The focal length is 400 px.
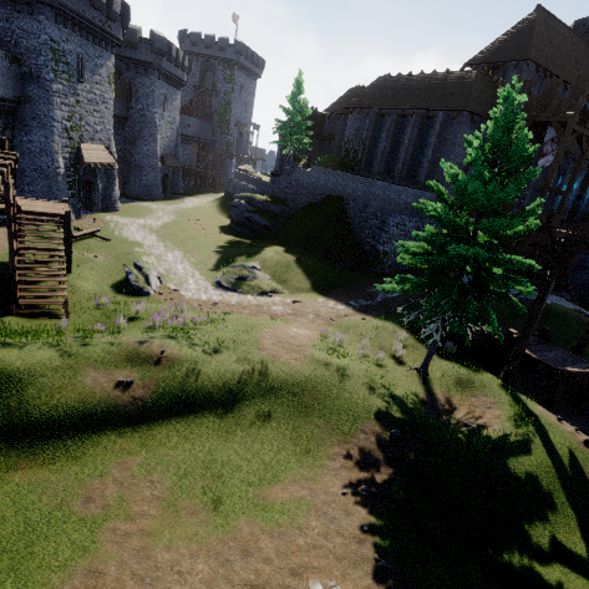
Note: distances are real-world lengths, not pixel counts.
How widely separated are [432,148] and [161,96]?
3363 centimetres

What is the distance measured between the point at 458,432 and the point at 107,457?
35.1 feet

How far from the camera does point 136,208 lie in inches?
1709

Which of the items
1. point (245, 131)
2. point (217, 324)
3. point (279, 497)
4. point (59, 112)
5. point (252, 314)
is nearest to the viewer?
point (279, 497)

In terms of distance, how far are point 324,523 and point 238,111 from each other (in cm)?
7699

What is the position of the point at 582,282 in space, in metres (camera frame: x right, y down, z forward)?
(31.27, -1.30, 41.50)

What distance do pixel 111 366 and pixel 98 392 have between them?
3.57 ft

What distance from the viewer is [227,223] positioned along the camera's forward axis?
45.5 metres

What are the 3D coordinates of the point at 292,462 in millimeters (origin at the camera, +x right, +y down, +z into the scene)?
(-49, 4964, 11427)

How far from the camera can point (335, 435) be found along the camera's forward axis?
1252 centimetres

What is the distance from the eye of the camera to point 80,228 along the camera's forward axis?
30544 mm

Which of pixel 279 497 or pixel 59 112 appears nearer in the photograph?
pixel 279 497

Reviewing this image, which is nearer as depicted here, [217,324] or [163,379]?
[163,379]

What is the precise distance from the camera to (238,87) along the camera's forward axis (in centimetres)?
7305

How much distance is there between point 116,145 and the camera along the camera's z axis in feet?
155

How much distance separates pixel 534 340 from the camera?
60.9 ft

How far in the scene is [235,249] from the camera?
3367 centimetres

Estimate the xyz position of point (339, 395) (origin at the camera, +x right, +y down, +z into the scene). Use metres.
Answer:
(1.63, 3.63, 13.96)

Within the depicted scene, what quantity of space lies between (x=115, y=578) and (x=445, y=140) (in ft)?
109

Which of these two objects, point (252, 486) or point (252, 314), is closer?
point (252, 486)

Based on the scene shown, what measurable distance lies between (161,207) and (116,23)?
1695cm

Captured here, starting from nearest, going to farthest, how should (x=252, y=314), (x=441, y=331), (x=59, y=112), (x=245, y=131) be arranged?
(x=441, y=331) < (x=252, y=314) < (x=59, y=112) < (x=245, y=131)

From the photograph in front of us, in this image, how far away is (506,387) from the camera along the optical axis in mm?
15845
